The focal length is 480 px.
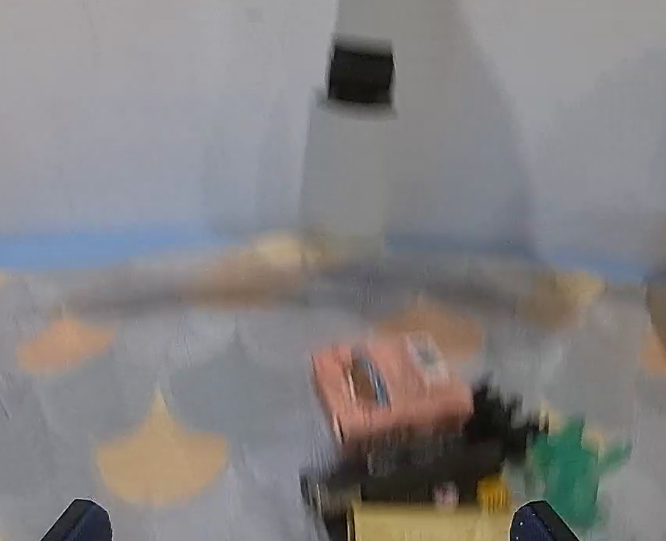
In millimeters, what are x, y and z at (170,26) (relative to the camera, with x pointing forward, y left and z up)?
(243, 88, 146)

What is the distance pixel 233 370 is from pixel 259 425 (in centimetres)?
2.9

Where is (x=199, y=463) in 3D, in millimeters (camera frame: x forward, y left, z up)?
(159, 49, -69)

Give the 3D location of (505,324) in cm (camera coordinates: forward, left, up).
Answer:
(24.0, -9.0, -2.6)

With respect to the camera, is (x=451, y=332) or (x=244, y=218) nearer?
(x=451, y=332)

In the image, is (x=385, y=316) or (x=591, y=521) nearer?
(x=591, y=521)

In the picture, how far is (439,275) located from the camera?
0.242m

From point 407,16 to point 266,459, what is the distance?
0.220 metres

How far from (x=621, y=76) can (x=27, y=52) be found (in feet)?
1.161

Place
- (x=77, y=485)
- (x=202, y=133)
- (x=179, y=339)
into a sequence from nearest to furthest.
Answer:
(x=77, y=485), (x=179, y=339), (x=202, y=133)

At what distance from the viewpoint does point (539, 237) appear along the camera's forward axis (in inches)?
11.85

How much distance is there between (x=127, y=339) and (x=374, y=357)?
110mm

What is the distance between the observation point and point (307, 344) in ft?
0.666

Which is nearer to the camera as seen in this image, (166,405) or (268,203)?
(166,405)

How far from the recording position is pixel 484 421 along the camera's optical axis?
168 millimetres

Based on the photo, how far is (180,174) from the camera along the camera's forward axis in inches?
11.59

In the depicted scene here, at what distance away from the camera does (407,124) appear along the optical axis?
25.9cm

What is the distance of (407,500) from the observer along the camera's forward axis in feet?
0.461

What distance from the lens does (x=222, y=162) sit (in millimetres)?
294

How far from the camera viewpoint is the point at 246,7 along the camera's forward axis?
242 millimetres

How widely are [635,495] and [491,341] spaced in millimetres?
103

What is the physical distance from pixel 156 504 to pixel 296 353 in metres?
0.084

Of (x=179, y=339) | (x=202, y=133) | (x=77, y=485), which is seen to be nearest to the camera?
(x=77, y=485)
